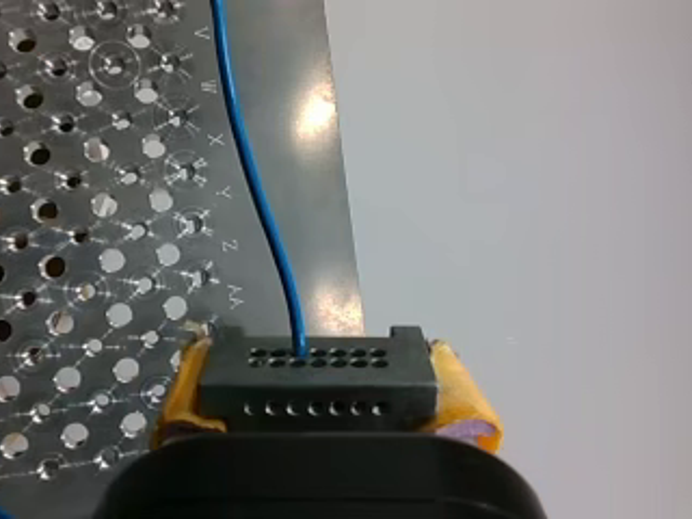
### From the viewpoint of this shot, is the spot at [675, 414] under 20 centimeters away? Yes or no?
no

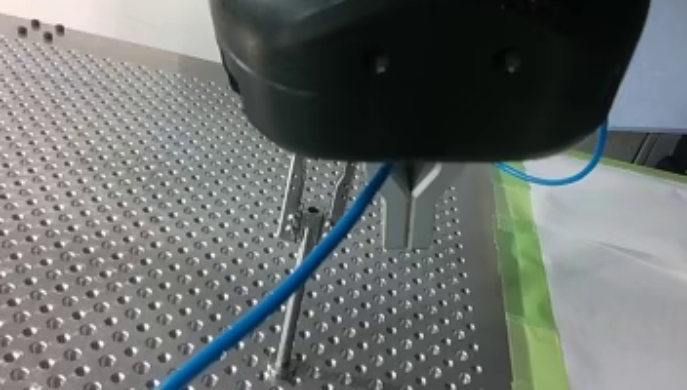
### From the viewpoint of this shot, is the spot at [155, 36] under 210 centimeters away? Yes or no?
yes

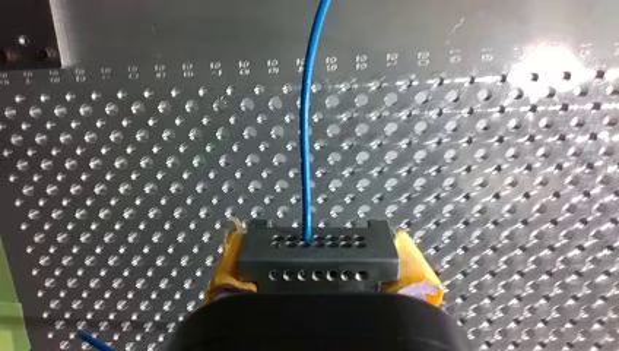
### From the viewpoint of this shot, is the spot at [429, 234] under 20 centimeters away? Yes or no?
no

